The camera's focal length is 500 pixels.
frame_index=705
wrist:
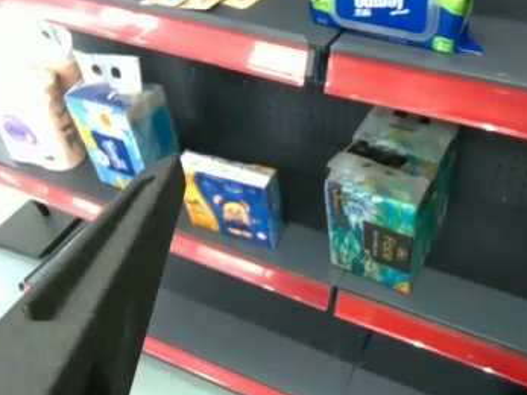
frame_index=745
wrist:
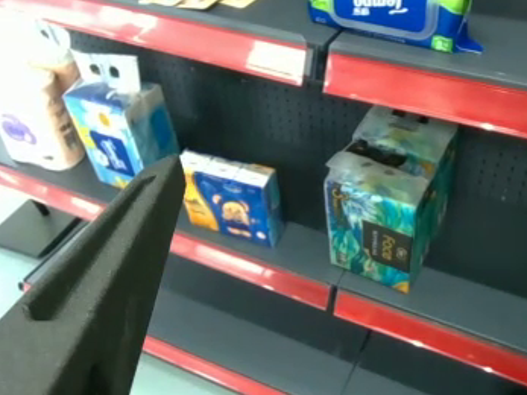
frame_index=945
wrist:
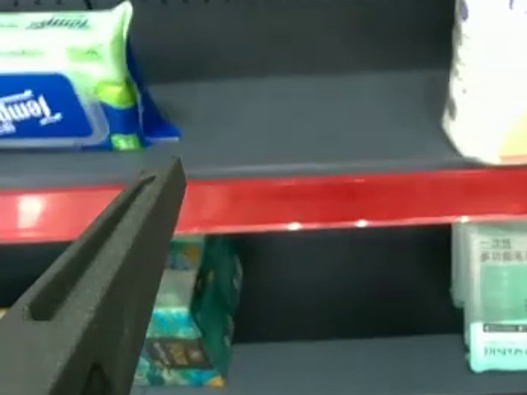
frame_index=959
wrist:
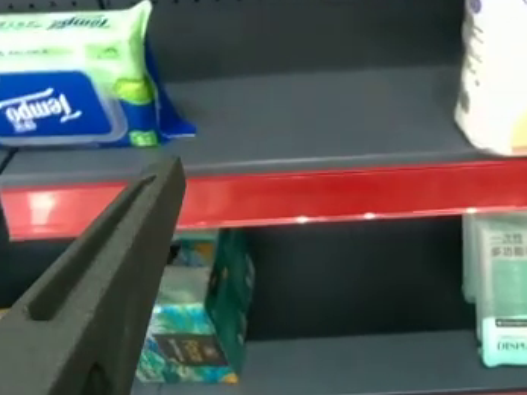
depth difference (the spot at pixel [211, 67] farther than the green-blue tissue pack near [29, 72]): 116 mm
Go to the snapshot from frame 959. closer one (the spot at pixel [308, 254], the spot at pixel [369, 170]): the spot at pixel [369, 170]
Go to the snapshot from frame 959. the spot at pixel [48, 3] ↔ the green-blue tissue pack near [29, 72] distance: 277 mm
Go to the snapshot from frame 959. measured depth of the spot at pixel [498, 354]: 601 mm
